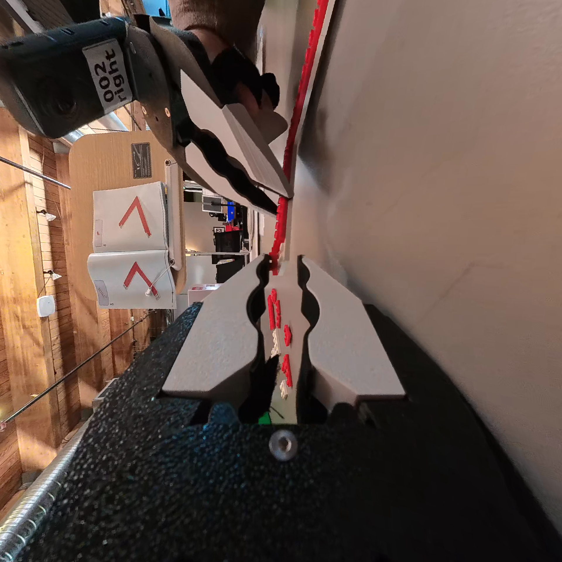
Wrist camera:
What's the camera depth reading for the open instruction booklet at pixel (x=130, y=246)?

Depth: 0.47 m.

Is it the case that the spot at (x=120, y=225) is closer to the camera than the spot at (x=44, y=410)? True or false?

True.

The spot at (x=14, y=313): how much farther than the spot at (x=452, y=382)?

2.71 m more distance.

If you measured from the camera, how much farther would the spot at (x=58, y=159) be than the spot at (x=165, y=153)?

Approximately 3.23 m.

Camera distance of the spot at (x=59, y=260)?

Close to 3.73 m.

